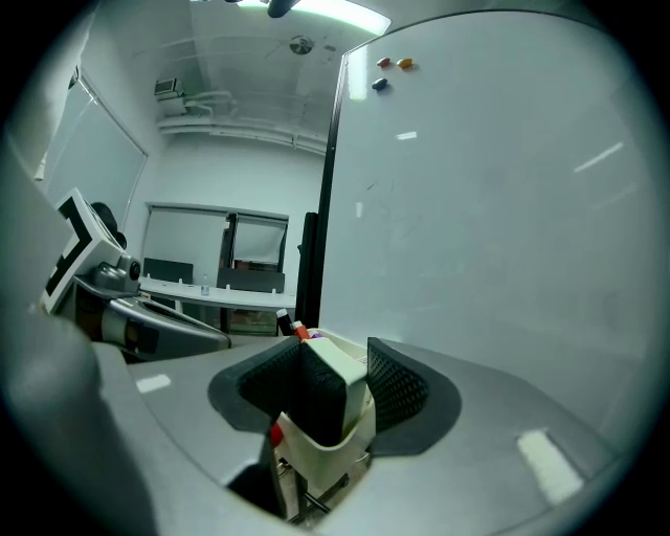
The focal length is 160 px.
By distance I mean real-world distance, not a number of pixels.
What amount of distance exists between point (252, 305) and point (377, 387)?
146.6 cm

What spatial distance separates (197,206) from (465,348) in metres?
2.574

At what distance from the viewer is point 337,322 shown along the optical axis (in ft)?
0.616

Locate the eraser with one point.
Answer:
(333, 381)

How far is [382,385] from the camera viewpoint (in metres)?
0.070

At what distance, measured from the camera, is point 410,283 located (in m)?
0.138

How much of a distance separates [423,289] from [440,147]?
0.149m

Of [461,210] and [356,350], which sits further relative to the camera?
[356,350]

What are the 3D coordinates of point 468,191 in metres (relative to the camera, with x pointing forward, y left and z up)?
(0.110, -0.119, 0.065)

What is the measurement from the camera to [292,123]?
167.0 centimetres

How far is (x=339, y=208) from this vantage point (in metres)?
0.207

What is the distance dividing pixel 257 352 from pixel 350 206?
182mm

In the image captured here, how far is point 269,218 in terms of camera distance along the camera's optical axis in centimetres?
204.1

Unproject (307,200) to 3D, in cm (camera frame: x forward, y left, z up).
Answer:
(207.6, 39.5, 87.8)

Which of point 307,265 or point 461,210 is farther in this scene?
point 307,265

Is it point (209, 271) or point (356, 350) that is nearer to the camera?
point (356, 350)

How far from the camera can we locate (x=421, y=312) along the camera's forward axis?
12.8 centimetres

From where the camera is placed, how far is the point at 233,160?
67.51 inches
